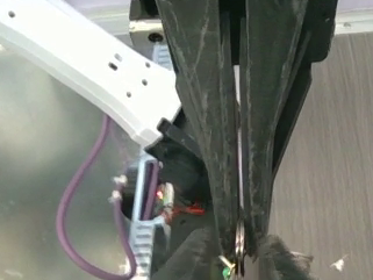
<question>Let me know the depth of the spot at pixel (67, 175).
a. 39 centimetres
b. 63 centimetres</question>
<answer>b.</answer>
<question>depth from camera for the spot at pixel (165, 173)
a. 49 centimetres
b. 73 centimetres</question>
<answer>a.</answer>
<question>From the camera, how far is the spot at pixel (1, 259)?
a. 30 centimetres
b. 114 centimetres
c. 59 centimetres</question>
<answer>c.</answer>
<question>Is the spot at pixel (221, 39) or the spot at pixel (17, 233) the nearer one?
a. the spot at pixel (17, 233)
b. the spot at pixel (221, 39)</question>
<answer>b.</answer>
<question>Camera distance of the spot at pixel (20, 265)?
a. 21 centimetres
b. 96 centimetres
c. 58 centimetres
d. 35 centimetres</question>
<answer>c.</answer>
